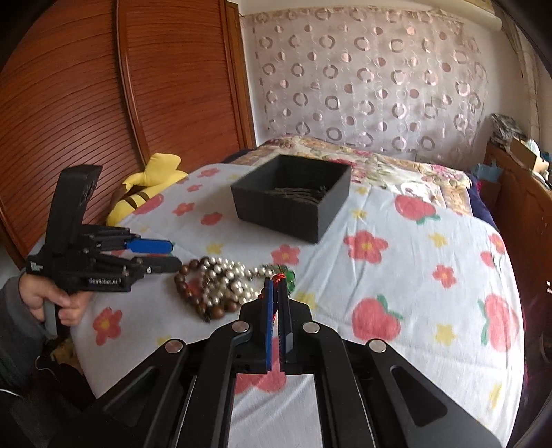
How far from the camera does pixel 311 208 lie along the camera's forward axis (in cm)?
22.5

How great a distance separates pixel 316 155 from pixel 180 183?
95.1 centimetres

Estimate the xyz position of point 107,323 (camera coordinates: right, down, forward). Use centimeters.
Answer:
(-20.4, 11.1, 18.1)

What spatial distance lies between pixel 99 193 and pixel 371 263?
0.957 metres

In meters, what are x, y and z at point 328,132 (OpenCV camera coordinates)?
(0.541, -1.008, 1.921)

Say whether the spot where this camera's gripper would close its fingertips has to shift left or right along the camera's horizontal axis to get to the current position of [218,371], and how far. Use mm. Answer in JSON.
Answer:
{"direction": "left", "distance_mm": 19}

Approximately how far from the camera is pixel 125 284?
0.485ft

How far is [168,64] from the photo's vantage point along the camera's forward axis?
2.213 feet

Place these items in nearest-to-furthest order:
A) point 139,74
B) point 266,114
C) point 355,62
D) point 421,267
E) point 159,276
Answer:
point 421,267 < point 159,276 < point 139,74 < point 355,62 < point 266,114

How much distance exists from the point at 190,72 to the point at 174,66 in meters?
0.113

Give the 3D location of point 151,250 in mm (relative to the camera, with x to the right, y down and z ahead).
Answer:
(-156, 22, 235)

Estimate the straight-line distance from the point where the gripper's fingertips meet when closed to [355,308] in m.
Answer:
0.099

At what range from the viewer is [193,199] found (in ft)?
1.260

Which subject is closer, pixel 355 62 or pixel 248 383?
pixel 248 383

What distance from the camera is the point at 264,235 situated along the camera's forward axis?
279mm

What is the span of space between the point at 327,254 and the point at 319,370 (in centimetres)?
18.6

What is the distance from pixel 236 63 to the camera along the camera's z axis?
103.3 centimetres

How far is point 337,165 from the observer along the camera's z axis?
302 millimetres

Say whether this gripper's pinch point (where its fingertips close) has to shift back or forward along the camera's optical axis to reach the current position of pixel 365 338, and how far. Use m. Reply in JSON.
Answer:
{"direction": "forward", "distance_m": 0.027}

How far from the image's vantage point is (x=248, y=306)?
0.316ft

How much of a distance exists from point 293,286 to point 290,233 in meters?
0.079

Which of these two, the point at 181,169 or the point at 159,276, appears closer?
the point at 159,276

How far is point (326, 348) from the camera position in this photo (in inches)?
2.62

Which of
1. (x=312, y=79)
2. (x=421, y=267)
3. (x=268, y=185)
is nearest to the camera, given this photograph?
(x=421, y=267)

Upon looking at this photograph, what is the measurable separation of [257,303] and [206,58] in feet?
4.292

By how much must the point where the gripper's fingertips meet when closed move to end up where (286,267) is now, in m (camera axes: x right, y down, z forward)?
(0.012, 0.002, 0.102)

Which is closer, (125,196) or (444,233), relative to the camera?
(444,233)
